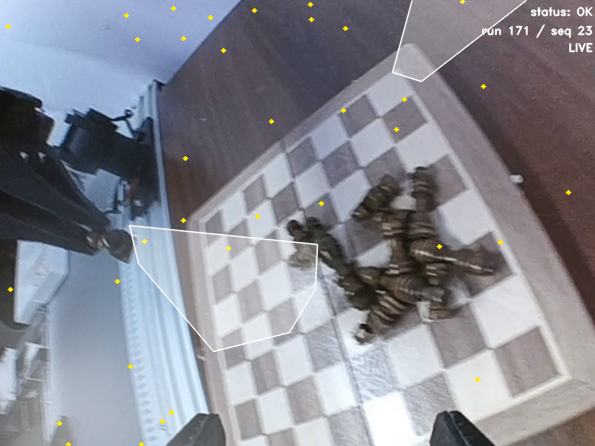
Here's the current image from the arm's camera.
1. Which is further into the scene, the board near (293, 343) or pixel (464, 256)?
The board near (293, 343) is further.
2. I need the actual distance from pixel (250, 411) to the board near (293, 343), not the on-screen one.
6.9 cm
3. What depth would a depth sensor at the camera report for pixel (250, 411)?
28.6 cm from the camera.
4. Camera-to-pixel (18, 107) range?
Pixel (18, 107) sits about 19.0 cm away.
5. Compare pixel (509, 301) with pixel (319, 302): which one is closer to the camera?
Looks like pixel (509, 301).
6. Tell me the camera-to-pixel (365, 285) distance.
Estimated at 24.2 cm.
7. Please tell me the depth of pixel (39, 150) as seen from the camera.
Looks like 20.7 cm.
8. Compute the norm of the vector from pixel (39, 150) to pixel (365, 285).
Roughly 22.0 cm in a straight line.
